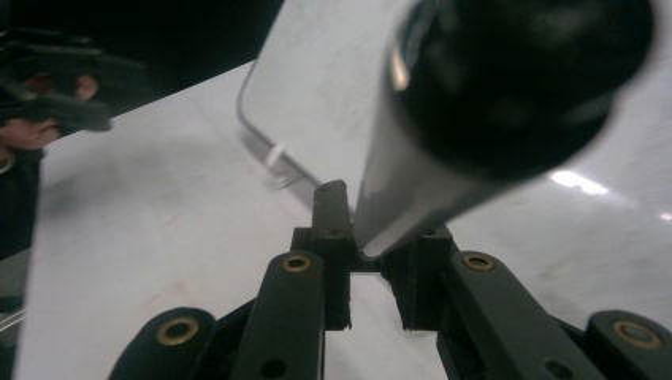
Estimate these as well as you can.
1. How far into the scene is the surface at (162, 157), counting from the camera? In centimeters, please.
Somewhere near 38.0 cm.
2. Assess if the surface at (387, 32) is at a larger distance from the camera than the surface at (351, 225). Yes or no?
Yes
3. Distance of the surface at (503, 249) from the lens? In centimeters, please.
15.3 cm from the camera.
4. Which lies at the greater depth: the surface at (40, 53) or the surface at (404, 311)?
The surface at (40, 53) is deeper.
